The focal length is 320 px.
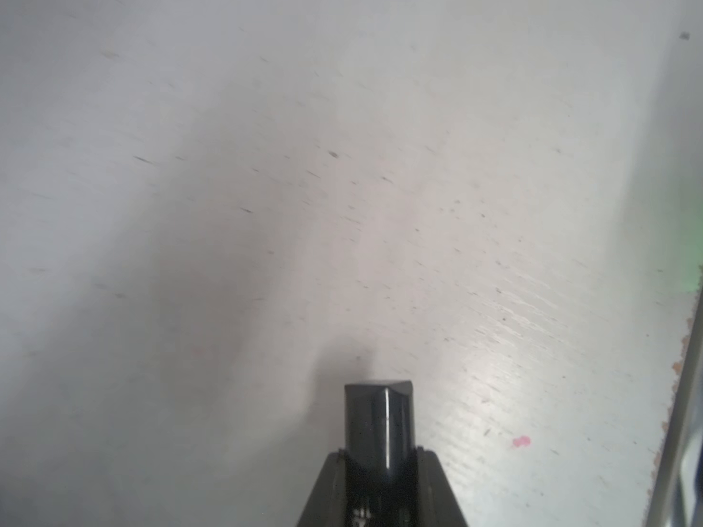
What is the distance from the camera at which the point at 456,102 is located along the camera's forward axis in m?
0.15

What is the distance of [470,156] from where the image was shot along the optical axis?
14.3 cm

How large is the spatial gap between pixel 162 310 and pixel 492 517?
0.471 ft

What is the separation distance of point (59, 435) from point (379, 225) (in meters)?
0.14

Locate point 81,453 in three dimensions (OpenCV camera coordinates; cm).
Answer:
(-9.6, 6.4, 11.8)

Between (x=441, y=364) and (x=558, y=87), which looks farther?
(x=558, y=87)

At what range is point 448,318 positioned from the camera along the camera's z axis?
12.7cm

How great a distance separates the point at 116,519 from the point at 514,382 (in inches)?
5.95

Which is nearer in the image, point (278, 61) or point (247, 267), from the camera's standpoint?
point (247, 267)

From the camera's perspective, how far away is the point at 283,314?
0.13 meters

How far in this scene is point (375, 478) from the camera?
0.267ft

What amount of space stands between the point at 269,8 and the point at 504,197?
139mm

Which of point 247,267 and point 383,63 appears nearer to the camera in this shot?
point 247,267

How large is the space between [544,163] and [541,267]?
4.6 centimetres

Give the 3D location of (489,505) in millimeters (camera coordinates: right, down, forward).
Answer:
(51, 83, 111)

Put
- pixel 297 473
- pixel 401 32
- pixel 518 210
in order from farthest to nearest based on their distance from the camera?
pixel 401 32
pixel 518 210
pixel 297 473

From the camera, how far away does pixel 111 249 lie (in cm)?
13.5

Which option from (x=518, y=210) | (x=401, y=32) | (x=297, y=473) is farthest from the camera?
(x=401, y=32)

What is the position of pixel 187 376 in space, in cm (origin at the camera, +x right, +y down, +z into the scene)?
(-6.1, 4.1, 12.3)

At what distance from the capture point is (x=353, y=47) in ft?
0.51

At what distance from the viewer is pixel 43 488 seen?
11.6 centimetres

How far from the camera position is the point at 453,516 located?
0.204 feet

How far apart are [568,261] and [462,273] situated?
4.6 centimetres
